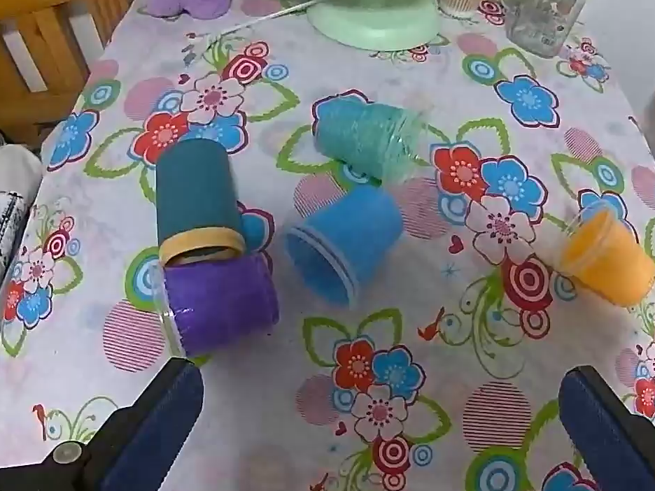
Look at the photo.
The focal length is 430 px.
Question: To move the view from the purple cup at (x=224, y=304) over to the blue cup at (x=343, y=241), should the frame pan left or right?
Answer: Right.

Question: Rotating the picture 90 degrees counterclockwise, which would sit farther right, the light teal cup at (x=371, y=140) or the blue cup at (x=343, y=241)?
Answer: The blue cup.

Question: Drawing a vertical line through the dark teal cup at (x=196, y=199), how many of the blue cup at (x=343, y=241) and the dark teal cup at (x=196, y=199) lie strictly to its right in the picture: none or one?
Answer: One.

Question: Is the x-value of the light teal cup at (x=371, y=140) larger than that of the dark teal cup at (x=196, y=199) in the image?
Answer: Yes.

